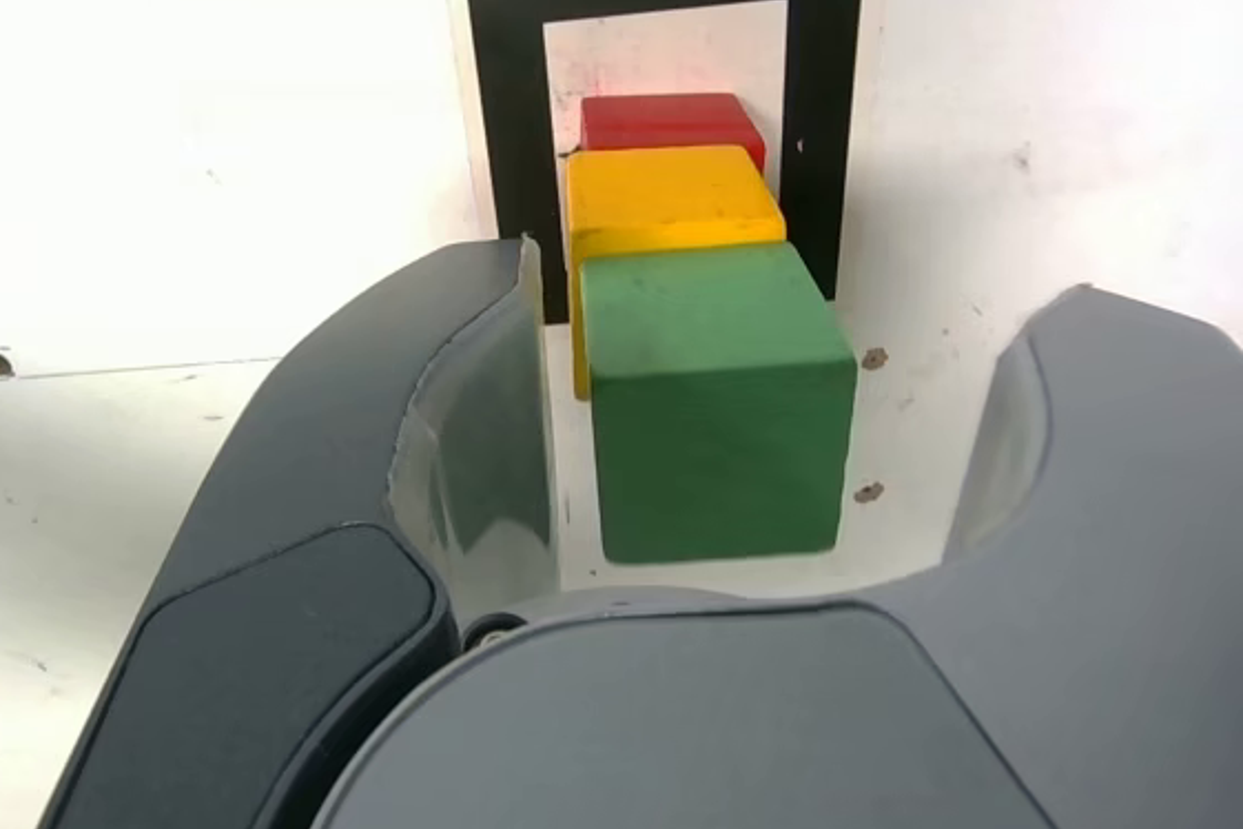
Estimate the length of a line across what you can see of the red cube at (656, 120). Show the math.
True size ≈ 4.5 cm
Edge pixels: (582, 111), (760, 135)
Size in the image = √((760 - 582)² + (135 - 111)²) = 180 px
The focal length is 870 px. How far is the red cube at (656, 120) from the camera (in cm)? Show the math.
Distance from the camera = focal length × true size / size in the image = 870 × 4.5 / 180 = 21.8 cm
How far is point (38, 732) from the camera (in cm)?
37.2
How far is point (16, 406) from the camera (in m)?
0.28
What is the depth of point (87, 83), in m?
0.23
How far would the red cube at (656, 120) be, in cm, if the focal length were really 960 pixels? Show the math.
Distance from the camera = focal length × true size / size in the image = 960 × 4.5 / 180 = 24.0 cm
